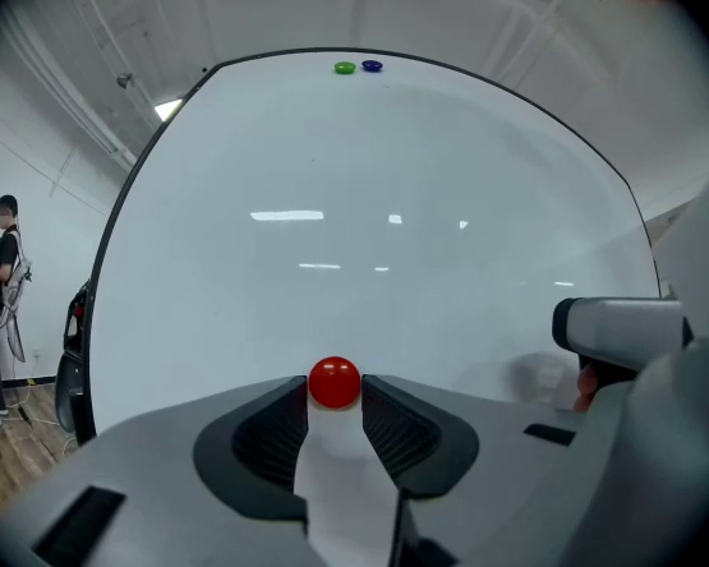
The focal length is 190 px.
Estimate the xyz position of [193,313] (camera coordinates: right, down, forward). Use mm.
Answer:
(-111, 21, 109)

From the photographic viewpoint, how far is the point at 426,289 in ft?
0.40

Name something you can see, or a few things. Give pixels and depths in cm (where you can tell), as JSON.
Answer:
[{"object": "green magnet", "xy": [344, 67]}, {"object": "red magnet", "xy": [336, 381], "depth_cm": 11.9}, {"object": "blue magnet", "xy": [373, 67]}]

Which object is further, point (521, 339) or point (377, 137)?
point (377, 137)

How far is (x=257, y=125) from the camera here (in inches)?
5.70

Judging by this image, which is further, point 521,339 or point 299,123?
point 299,123

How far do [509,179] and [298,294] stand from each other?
21.8 cm

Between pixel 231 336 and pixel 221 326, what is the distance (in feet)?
0.03

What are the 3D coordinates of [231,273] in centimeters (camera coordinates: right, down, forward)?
(-8.2, -0.6, 11.6)

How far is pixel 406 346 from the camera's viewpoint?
0.11m

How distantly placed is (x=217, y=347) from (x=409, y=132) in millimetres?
236

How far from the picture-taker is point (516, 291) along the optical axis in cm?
12.4

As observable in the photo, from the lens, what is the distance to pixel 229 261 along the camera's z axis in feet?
0.39

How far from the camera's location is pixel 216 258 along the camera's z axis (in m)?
0.12

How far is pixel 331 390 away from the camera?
118 mm

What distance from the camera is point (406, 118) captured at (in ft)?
0.51

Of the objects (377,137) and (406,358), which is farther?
(377,137)

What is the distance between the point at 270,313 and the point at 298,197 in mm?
84
